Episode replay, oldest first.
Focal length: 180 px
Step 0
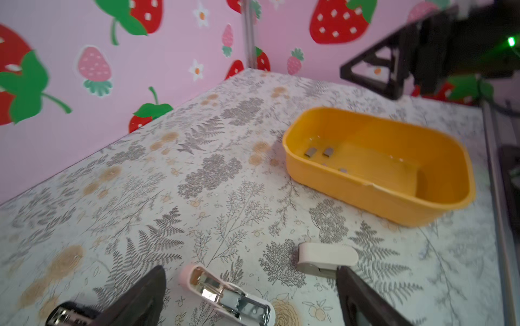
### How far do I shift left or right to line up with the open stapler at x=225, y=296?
29mm to the left.

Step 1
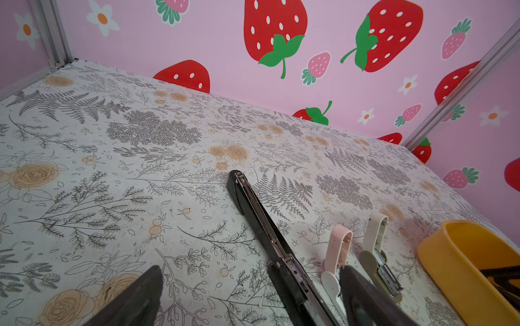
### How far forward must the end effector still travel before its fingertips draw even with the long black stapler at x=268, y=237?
~106mm.

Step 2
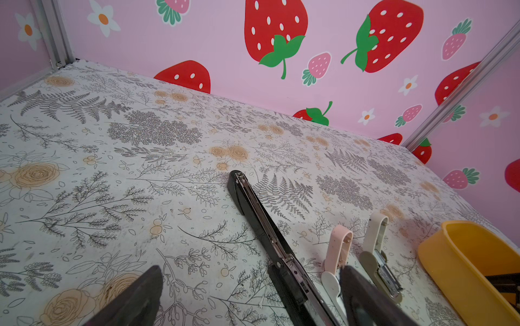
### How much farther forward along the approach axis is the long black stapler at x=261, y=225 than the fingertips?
~120mm.

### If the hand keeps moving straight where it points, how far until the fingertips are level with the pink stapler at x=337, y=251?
~89mm.

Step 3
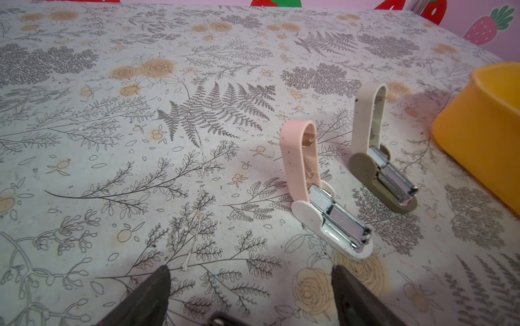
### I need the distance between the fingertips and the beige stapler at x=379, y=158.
~157mm.

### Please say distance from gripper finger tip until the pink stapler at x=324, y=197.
~82mm.

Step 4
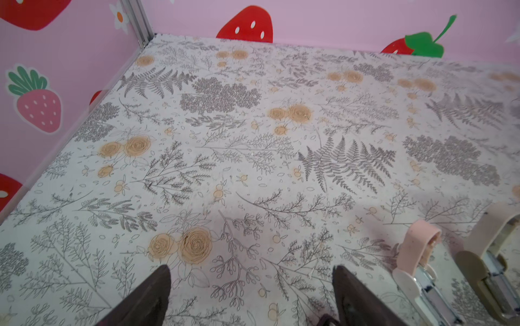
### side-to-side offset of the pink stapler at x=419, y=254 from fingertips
152mm to the right.

